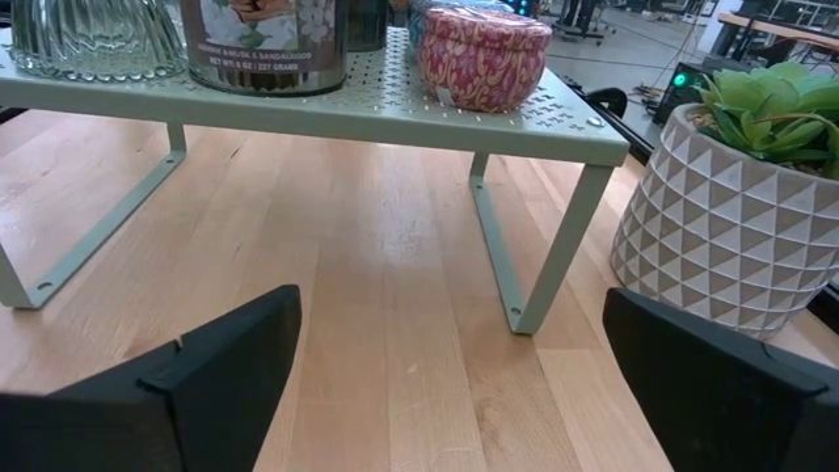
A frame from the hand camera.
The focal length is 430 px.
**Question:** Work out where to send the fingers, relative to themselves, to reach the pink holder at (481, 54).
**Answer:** Getting the fingertips onto the pink holder requires moving 0.6 in right, 2.6 in up and 4.2 in forward.

